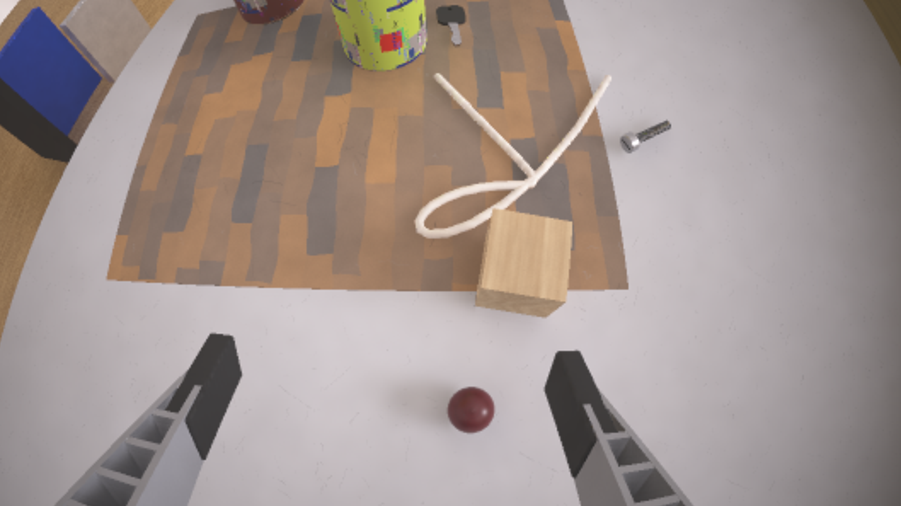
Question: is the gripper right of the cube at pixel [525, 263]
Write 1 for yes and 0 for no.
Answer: 0

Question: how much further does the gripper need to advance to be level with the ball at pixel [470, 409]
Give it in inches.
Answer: 2.3 inches.

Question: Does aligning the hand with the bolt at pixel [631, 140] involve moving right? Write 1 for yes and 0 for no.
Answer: 1

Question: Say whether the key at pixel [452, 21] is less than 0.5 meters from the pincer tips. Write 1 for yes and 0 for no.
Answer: 1

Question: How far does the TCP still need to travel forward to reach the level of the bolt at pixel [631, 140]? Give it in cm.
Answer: 18.8 centimeters.

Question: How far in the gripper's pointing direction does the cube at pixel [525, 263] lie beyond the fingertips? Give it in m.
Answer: 0.097 meters.

